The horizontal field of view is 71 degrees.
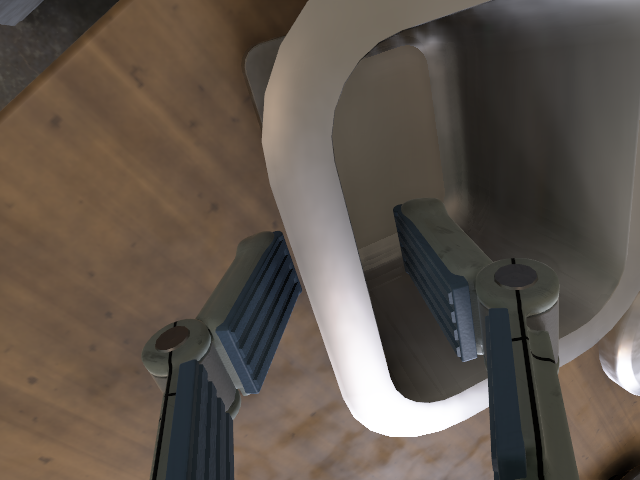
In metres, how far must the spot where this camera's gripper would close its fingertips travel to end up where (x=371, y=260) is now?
0.082

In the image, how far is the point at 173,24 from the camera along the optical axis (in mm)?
152

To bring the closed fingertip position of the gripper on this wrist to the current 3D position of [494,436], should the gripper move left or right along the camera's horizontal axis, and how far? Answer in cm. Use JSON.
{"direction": "right", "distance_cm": 1.7}

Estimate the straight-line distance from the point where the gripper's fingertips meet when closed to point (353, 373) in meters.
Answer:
0.029

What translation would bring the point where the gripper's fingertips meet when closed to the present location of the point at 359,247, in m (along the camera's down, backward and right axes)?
(-0.004, -0.078, 0.011)

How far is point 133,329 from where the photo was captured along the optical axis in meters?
0.190

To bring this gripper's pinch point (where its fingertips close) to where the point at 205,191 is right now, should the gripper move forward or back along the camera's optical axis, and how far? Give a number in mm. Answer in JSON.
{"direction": "forward", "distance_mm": 51}

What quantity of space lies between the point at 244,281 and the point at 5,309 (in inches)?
4.50

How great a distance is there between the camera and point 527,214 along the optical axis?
18.2 cm

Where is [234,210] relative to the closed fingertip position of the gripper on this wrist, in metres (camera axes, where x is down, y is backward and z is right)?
(-0.020, -0.059, -0.042)

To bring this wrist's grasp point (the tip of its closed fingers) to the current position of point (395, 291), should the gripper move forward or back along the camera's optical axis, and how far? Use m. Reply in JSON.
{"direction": "forward", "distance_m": 0.065}

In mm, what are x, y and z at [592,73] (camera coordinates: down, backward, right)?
(-49, -133, 80)

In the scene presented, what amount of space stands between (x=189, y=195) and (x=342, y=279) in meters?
0.090

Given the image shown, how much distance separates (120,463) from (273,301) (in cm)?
15.2

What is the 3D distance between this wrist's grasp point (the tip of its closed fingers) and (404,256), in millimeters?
18

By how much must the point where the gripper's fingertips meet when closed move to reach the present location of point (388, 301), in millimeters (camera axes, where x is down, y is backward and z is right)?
(18, -60, 21)

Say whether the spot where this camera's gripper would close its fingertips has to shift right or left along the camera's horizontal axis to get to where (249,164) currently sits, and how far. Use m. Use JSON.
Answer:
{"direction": "left", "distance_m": 0.035}

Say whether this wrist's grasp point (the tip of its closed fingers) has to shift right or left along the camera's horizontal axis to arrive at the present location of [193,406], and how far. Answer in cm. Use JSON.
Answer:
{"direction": "left", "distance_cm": 3.0}

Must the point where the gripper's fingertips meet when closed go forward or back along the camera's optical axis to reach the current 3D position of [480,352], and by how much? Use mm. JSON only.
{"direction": "back", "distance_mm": 25}

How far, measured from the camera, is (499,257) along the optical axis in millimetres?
191
